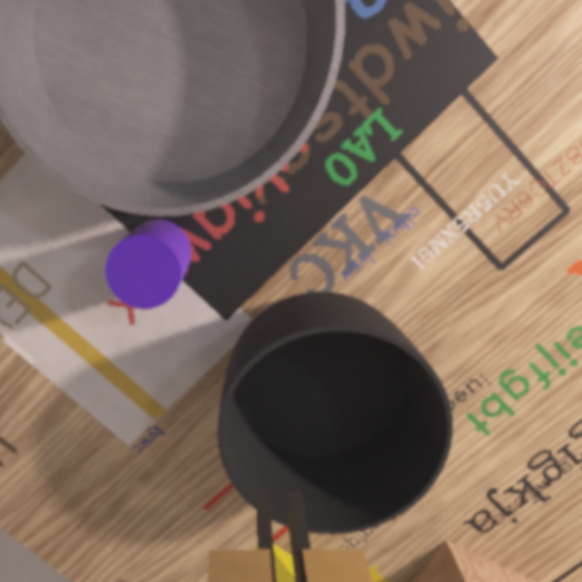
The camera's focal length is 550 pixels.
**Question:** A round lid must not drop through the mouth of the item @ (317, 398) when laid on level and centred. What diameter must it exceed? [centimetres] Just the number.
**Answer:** 9.0

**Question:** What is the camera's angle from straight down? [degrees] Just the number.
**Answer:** 17

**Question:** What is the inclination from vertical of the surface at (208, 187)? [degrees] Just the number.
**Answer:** 13

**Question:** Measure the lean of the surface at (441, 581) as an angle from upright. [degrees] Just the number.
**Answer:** 0

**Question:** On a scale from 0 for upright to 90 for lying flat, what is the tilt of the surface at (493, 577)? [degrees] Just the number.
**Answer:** 0

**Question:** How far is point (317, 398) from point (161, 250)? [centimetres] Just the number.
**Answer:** 11.3

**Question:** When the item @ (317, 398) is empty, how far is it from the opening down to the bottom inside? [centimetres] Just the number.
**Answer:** 5.1

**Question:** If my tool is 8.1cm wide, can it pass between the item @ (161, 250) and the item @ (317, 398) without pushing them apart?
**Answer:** no

